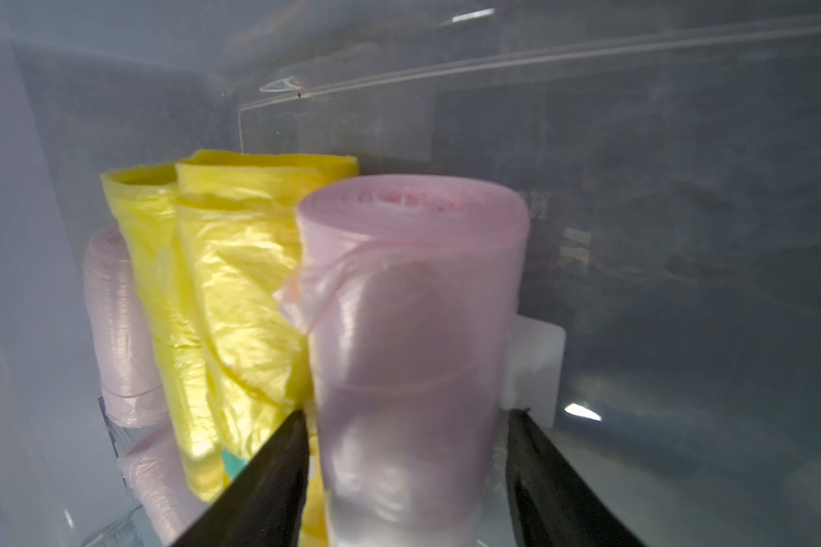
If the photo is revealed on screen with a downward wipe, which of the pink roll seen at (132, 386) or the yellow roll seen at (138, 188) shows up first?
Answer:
the yellow roll
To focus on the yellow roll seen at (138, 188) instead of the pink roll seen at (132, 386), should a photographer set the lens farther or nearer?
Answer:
nearer
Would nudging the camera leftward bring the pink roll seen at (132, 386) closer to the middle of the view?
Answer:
yes
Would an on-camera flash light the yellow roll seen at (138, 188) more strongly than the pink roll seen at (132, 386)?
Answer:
yes
